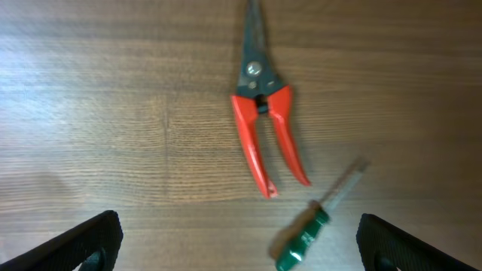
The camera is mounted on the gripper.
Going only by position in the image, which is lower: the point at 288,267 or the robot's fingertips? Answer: the point at 288,267
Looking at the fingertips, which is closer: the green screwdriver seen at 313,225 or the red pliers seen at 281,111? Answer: red pliers
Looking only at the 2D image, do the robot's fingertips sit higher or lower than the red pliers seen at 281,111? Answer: lower
